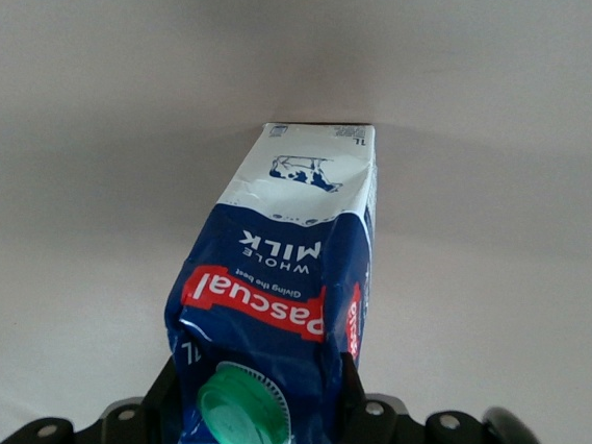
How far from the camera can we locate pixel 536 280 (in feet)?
1.041

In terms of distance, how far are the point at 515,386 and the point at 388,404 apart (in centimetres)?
35.0

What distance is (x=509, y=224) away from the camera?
292 mm

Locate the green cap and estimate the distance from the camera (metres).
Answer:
(243, 415), 0.121 metres

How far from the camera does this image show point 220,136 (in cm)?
28.3

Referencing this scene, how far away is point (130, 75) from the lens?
0.875 feet

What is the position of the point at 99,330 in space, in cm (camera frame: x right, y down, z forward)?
(-21.7, 12.0, 43.7)

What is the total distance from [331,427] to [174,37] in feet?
0.770

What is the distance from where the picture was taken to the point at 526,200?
0.280m

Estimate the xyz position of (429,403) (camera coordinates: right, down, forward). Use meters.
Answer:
(0.142, 0.193, 0.428)

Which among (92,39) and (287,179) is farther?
(92,39)

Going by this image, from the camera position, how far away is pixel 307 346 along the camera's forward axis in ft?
0.415

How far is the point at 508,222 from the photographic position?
29.2 centimetres

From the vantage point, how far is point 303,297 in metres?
0.140

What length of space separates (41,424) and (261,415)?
0.060 meters

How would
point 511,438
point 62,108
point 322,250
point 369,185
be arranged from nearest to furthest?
point 511,438, point 322,250, point 369,185, point 62,108

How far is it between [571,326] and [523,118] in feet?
0.653

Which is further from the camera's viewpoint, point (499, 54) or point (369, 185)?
point (499, 54)

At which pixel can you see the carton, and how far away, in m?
(285, 253), 0.156 m
